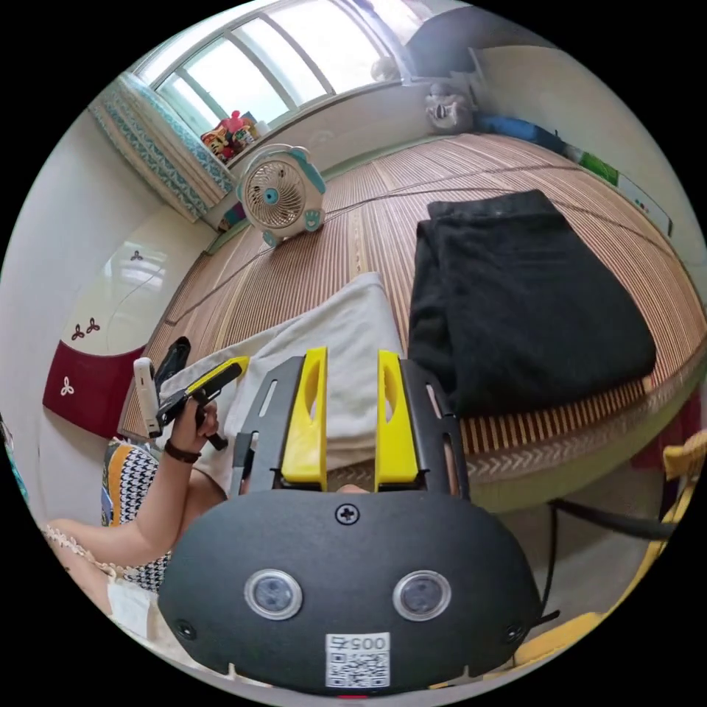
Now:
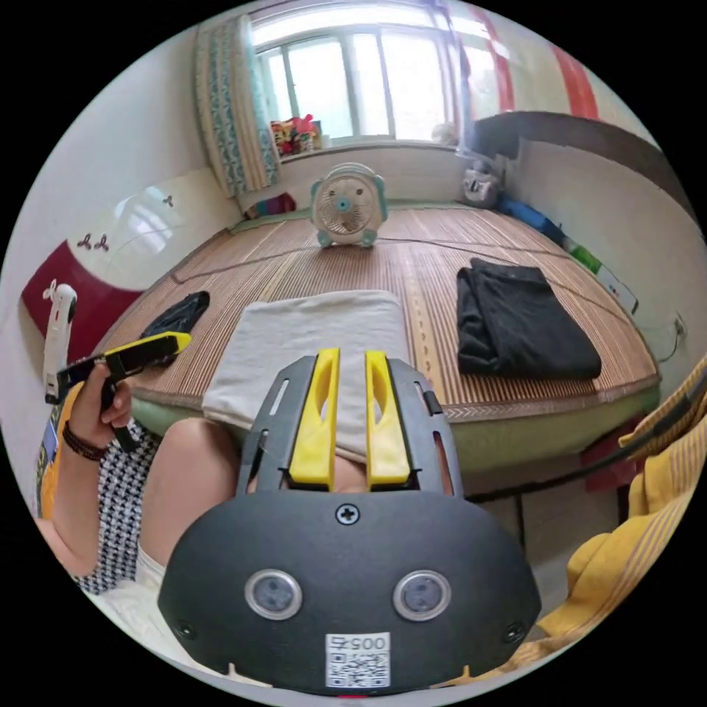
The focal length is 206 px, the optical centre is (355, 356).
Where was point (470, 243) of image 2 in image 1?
[443, 179]
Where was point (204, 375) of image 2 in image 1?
hidden
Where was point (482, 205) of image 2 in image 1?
[458, 129]
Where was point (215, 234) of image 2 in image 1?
[195, 262]
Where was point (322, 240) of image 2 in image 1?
[269, 241]
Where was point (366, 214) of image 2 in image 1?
[299, 195]
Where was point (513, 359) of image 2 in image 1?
[488, 392]
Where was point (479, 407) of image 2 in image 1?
hidden
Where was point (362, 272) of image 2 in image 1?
[306, 270]
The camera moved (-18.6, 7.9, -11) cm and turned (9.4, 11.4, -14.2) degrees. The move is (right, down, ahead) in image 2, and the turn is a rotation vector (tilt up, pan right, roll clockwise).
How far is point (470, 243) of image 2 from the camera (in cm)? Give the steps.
Match in image 1: (443, 179)
Lens distortion: too large to triangulate
Estimated depth ≈ 66.1 cm
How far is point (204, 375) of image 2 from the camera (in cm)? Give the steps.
Match in image 1: hidden, so can't triangulate
Estimated depth ≈ 39.6 cm
